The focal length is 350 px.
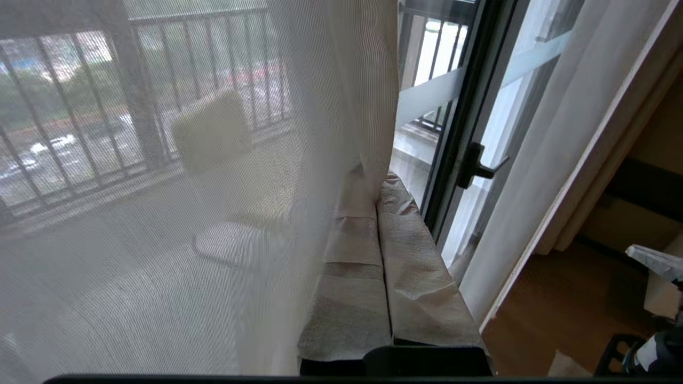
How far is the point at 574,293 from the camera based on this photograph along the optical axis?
6.389 feet

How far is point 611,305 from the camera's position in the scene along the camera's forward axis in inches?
75.45

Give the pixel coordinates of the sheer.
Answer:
[187,213]

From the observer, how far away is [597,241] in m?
2.123

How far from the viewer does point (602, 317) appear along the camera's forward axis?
6.096 ft

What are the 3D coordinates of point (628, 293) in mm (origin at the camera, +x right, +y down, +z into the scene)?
(1641, 511, 1989)

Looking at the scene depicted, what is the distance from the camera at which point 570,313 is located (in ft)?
6.071

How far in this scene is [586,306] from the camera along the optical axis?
1892 mm

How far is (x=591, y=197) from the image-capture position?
1887 mm

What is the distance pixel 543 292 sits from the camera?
6.329 feet
